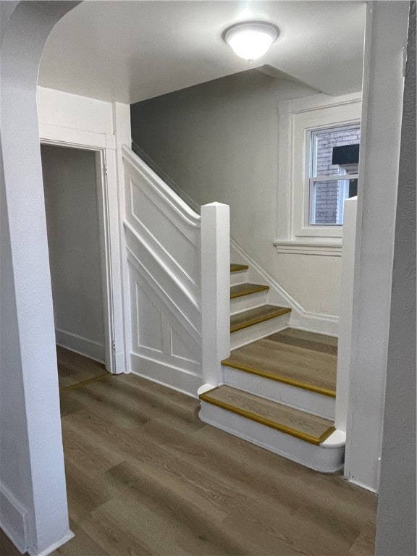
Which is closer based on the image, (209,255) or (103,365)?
(209,255)

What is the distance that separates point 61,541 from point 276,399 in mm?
1478

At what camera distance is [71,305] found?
14.0 feet

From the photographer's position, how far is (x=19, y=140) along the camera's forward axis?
1.49 m

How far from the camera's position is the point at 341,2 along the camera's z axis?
1770 millimetres

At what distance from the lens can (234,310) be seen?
138 inches

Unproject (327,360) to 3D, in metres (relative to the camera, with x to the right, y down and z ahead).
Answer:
(0.85, 0.59, 2.90)

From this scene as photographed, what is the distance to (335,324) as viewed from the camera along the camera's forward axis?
11.3 feet

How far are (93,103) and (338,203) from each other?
2184 millimetres

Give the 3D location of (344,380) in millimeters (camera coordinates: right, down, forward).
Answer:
(750, 563, 2219)

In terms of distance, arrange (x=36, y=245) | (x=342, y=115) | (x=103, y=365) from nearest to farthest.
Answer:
1. (x=36, y=245)
2. (x=342, y=115)
3. (x=103, y=365)

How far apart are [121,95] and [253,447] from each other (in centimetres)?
277

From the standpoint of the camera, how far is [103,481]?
2217mm

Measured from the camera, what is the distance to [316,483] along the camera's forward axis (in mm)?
2170

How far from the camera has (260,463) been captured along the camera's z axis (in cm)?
236

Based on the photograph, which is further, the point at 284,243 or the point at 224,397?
the point at 284,243

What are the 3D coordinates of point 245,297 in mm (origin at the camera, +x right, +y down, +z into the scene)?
(330, 170, 3570)

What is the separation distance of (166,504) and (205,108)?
347cm

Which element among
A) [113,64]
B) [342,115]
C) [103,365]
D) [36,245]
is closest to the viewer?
[36,245]

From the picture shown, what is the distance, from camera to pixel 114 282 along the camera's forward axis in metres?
3.53

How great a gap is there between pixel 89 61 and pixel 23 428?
2084 millimetres

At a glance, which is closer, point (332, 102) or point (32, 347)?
point (32, 347)

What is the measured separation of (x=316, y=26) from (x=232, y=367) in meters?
2.11
